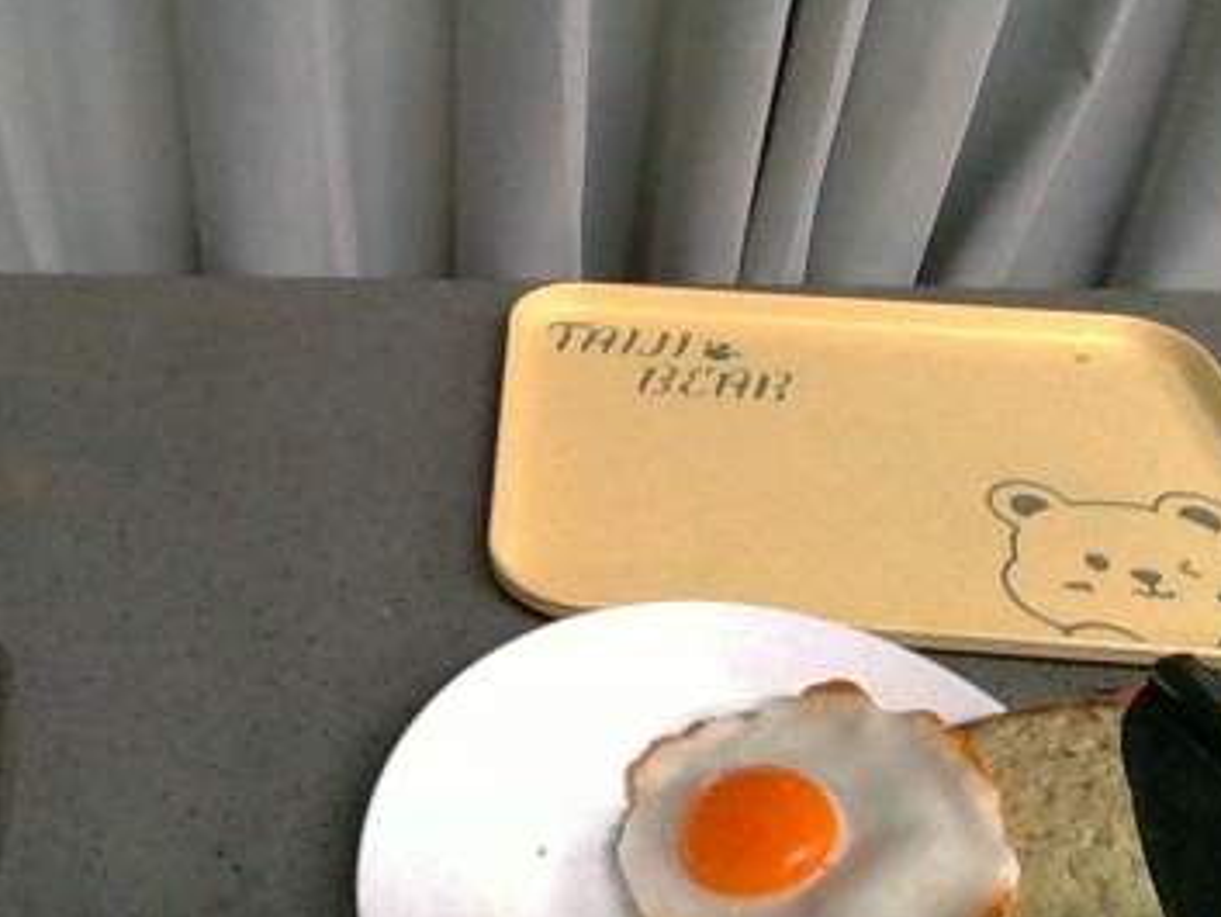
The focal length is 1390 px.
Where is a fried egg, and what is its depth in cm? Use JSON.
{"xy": [811, 849], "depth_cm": 34.7}
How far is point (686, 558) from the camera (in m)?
0.50
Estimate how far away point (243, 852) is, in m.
0.39
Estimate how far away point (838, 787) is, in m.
0.36
